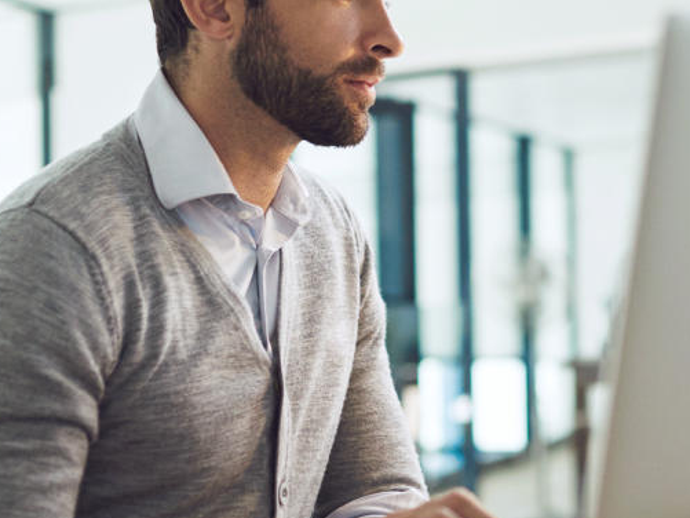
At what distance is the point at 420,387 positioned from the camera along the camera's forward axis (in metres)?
5.28

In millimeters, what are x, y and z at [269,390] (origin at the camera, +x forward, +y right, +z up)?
(1204, -70, -124)

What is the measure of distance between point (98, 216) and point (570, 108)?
5.13 meters

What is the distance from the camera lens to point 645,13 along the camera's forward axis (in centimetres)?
461

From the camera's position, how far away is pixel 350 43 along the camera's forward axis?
1326 mm

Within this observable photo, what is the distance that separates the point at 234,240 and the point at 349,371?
0.20 m

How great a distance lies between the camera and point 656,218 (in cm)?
53

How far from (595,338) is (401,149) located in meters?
1.28

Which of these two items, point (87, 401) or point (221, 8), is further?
point (221, 8)

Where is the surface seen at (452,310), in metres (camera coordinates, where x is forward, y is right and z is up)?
(5.67, 0.49, -0.23)

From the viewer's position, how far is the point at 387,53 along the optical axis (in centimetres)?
137

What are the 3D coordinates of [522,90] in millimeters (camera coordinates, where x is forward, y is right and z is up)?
(5871, 835, 795)

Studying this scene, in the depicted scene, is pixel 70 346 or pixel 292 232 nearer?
pixel 70 346

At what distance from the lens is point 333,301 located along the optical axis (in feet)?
4.43

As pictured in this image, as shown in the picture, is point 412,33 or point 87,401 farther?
point 412,33

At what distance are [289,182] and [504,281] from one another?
4.68m

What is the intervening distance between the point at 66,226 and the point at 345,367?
383 millimetres

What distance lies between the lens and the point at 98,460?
112 centimetres

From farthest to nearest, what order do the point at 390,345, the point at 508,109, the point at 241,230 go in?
the point at 508,109, the point at 390,345, the point at 241,230

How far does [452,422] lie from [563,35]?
5.67 ft

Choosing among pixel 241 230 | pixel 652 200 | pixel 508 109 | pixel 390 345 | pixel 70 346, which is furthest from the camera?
pixel 508 109

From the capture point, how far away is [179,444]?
113 cm

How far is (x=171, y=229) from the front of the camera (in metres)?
1.16
